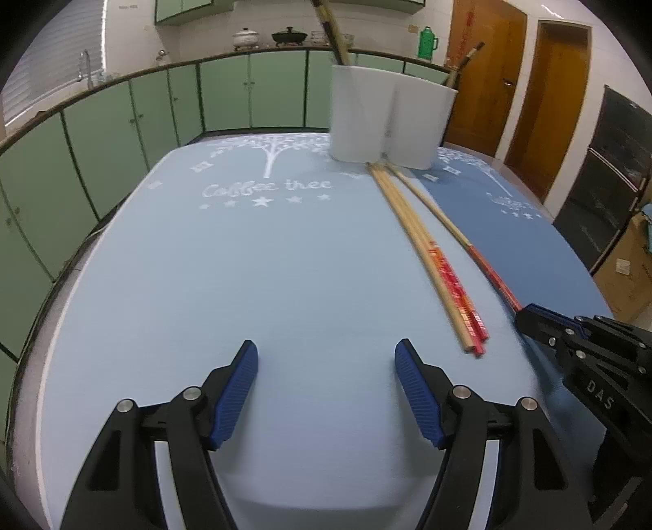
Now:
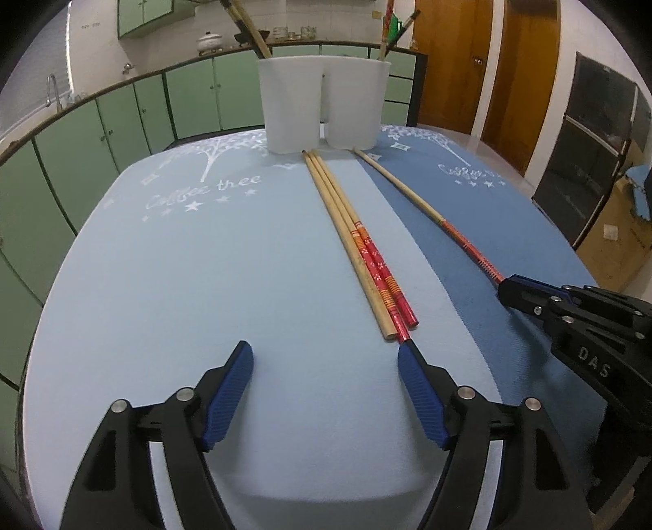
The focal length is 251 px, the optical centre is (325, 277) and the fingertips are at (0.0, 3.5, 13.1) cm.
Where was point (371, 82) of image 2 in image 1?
[438, 106]
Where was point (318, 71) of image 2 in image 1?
[390, 86]
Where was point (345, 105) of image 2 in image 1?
[410, 124]
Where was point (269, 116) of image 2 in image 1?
[338, 123]
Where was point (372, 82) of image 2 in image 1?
[439, 107]
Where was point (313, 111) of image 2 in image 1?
[380, 124]
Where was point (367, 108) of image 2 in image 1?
[430, 130]
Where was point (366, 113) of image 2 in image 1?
[429, 135]
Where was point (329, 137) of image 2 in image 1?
[389, 152]
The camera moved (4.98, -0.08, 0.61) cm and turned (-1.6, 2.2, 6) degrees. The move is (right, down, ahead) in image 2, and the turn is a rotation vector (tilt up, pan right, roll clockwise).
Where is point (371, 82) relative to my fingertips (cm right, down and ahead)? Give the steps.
Same point in image 1: (438, 106)
Lens distortion: too large to triangulate
Estimated depth ≈ 21.2 cm
Right of the camera ≈ 5.0 cm
Down from the camera ≈ -21.6 cm
Offset = (right, down, depth) - fingertips = (5.0, -21.6, 21.2) - (0.0, 3.5, 13.1) = (5.0, -25.1, 8.1) cm
Between the fingers? no
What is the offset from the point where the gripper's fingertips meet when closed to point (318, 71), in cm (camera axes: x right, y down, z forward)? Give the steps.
Same point in image 1: (390, 86)
Lens distortion: too large to triangulate
Estimated depth ≈ 19.6 cm
Right of the camera ≈ -0.8 cm
Down from the camera ≈ -21.6 cm
Offset = (right, down, depth) - fingertips = (-0.8, -21.6, 19.6) - (0.0, 3.5, 13.1) = (-0.8, -25.1, 6.5) cm
Between the fingers? no
